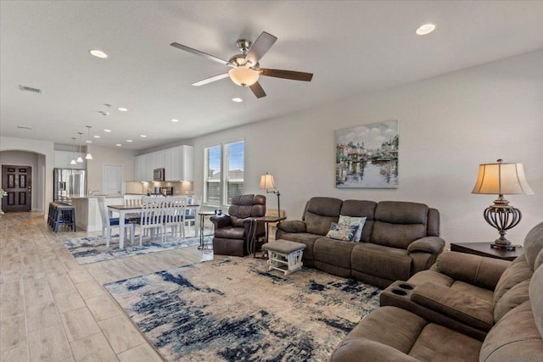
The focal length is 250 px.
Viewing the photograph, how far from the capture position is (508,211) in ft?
8.30

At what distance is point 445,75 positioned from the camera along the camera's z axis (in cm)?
329

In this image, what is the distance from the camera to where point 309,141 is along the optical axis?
479cm

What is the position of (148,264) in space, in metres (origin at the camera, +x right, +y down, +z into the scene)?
(-1.86, 1.27, 3.85)

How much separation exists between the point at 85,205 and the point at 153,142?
294 cm

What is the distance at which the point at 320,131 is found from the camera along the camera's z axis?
15.2ft

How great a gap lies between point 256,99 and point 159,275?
3049mm

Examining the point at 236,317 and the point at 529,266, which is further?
the point at 236,317

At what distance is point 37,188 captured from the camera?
11062 millimetres

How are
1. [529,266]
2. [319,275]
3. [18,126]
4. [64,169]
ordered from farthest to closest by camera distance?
[64,169] > [18,126] > [319,275] > [529,266]

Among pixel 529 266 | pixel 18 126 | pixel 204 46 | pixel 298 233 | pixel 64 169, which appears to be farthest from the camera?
pixel 64 169

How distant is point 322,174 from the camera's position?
4.57m

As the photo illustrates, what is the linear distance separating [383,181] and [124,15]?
3.66 meters

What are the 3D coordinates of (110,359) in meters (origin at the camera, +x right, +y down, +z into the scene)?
(-1.13, 1.25, 1.78)

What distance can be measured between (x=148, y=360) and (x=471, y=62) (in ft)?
14.3

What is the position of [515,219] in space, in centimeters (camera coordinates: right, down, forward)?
(245, 38, 255)

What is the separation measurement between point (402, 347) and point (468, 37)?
9.38 ft

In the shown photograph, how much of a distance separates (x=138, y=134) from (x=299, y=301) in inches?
261

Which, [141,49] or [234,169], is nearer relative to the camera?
[141,49]

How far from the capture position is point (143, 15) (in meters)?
2.16

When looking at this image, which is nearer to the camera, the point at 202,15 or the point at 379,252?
the point at 202,15

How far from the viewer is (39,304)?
2549 millimetres

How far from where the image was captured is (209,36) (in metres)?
2.43
